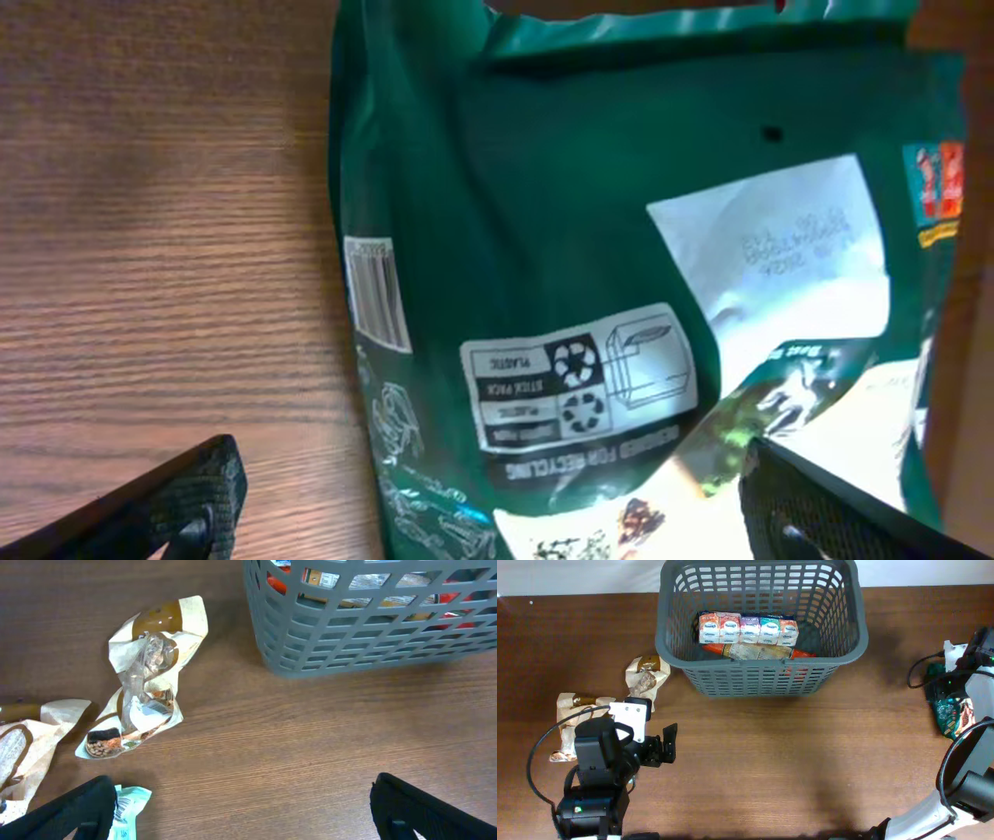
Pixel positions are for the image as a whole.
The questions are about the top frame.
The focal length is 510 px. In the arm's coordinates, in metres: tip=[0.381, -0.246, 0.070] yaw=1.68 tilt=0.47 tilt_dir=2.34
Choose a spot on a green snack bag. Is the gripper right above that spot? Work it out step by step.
Green snack bag: at (621, 312)
Where the gripper would land: (491, 463)
Error right in the picture ≈ 0.023 m
Error up in the picture ≈ 0.029 m
Picture right, in the arm's axes = (cos(yaw), sin(yaw)) = (cos(1.68), sin(1.68)) = (-0.109, 0.994)
Picture up, in the arm's axes = (-sin(yaw), cos(yaw)) = (-0.994, -0.109)
Move = error right × picture right + error up × picture up = 0.023 × (-0.109, 0.994) + 0.029 × (-0.994, -0.109) = (-0.031, 0.020) m
Goal = tip + move = (0.381, -0.246) + (-0.031, 0.020) = (0.350, -0.226) m
Distance to move = √((-0.031)² + 0.020²) = 0.037 m
Lined up (within 0.02 m)? 0.037 ≥ 0.02, so no
